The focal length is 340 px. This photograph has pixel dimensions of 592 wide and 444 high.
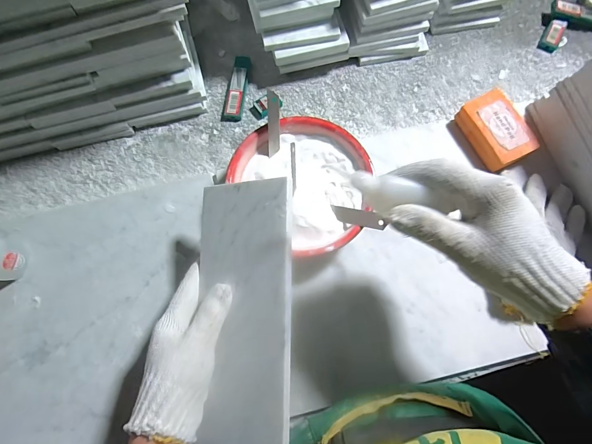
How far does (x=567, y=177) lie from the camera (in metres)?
0.43

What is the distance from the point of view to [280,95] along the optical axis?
0.48m

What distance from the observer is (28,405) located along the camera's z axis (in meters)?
0.36

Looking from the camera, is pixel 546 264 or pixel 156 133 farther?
pixel 156 133

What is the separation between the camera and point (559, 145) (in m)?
0.43

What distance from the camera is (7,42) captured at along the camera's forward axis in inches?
12.72

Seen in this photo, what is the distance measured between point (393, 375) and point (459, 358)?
0.08m

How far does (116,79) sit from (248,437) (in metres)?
0.41

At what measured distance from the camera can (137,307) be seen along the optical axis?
394 mm

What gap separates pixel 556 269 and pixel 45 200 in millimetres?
550

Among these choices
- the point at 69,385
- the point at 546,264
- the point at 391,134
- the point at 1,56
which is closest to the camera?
the point at 546,264

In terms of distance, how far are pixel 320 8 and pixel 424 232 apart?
339 millimetres

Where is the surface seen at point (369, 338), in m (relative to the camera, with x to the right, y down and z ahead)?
(0.087, 0.138, 0.397)

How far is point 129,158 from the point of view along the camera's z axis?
0.46 m

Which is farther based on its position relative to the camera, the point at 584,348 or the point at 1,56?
the point at 1,56

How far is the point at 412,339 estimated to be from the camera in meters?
0.40

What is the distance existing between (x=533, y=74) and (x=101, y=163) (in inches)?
24.57

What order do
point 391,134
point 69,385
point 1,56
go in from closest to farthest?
point 1,56 < point 69,385 < point 391,134

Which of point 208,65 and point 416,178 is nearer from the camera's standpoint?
point 416,178

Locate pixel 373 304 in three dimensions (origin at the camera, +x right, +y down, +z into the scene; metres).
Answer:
(0.092, 0.098, 0.400)

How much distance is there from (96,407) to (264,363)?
8.68 inches

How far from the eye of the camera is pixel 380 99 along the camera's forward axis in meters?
0.48

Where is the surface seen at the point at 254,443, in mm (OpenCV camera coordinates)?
(-36, 191, 291)
